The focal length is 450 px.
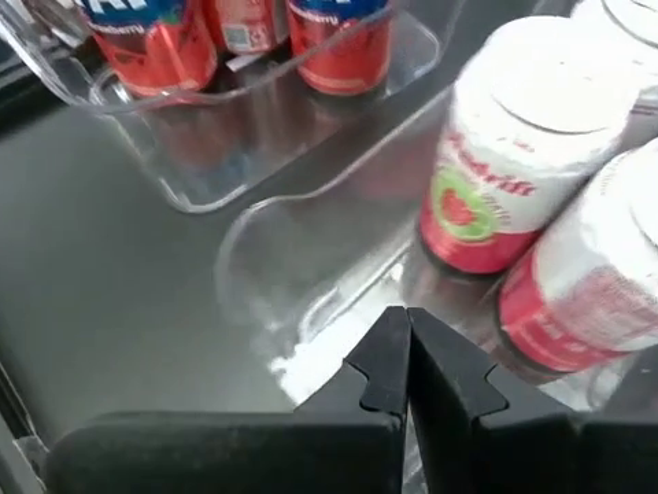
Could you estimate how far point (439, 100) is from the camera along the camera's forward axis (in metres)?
0.313

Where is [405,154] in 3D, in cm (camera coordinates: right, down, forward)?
(5.1, -6.2, 29.4)

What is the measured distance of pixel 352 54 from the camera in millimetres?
279

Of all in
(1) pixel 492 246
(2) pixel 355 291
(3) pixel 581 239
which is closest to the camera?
(3) pixel 581 239

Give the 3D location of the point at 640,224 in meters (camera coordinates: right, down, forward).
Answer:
(0.099, -0.007, 0.133)

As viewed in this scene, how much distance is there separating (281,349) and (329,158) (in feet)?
0.416

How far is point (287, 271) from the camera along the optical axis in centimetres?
26.1

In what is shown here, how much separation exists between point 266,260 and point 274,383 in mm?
70

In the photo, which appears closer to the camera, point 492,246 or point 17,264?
point 492,246

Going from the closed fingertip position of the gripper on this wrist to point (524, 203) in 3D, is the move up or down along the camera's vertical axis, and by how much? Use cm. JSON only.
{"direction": "up", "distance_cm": 3.8}

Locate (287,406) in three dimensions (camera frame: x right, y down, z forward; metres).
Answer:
(-0.021, 0.083, 0.231)

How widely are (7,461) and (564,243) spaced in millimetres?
264

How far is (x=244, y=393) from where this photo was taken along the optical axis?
9.17 inches

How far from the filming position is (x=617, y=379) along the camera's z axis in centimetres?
23.0

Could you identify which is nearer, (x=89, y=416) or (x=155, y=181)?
(x=89, y=416)

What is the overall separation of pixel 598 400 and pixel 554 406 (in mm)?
211

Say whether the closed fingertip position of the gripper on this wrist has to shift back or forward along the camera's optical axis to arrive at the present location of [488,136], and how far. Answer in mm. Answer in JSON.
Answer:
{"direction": "forward", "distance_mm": 49}

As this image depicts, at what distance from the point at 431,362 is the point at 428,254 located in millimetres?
194

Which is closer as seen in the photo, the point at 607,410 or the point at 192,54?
the point at 607,410

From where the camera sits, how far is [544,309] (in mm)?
190

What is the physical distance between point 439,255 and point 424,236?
0.048 ft

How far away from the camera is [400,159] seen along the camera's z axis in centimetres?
29.2

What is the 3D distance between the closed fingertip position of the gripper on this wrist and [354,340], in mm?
144

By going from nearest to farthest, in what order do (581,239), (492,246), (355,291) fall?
(581,239) < (492,246) < (355,291)

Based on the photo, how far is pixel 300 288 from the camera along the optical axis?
10.08 inches

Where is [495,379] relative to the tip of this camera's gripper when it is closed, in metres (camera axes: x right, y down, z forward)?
(0.007, 0.000, -0.042)

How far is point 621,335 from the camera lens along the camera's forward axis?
0.161 meters
